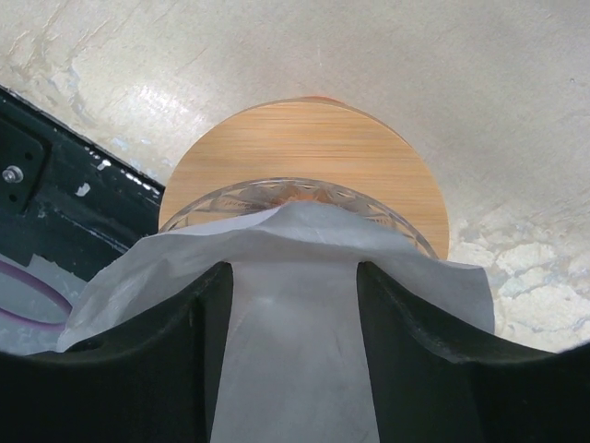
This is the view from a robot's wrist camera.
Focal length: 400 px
the surface at (323, 29) camera depth: 260 mm.
the surface at (416, 421) z distance from camera: 75 mm.
the surface at (177, 326) depth from viewpoint: 85 mm.
dist the surface at (540, 254) to the surface at (416, 421): 292 mm.
dist the surface at (345, 182) to the surface at (359, 79): 144 mm.
